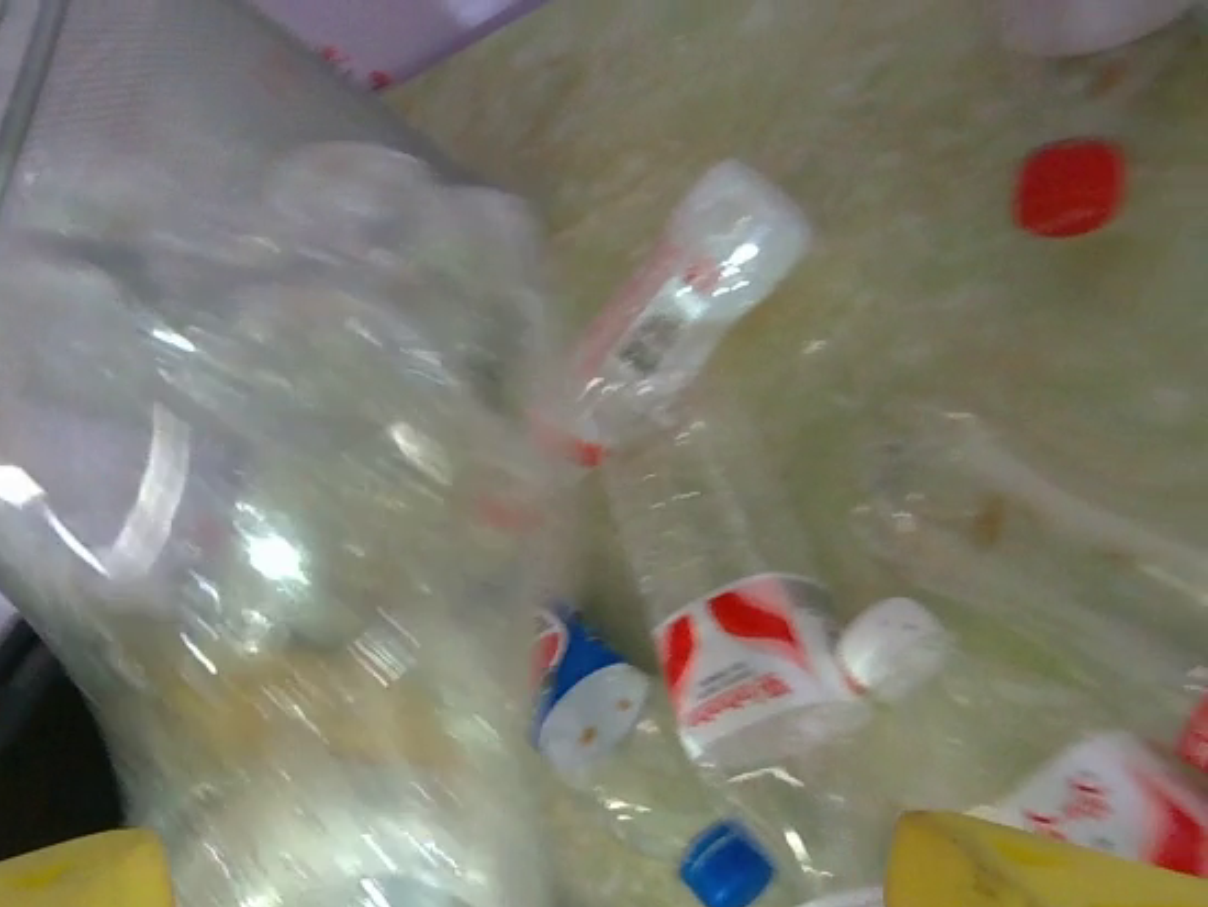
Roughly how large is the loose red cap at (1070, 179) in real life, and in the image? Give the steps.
Actual size ≈ 2.9 cm
Edge pixels: (1070, 141), (1070, 236)
Size in pixels = 236 - 141 = 95 px
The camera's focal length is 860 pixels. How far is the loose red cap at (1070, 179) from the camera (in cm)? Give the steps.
Distance from the camera = focal length * actual size / size in pixels = 860 * 2.9 / 95 = 26.3 cm
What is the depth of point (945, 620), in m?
0.303
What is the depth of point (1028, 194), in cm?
27.6
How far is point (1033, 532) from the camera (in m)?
0.289
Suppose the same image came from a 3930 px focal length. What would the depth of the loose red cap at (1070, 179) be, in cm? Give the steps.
Distance from the camera = focal length * actual size / size in pixels = 3930 * 2.9 / 95 = 120.0 cm
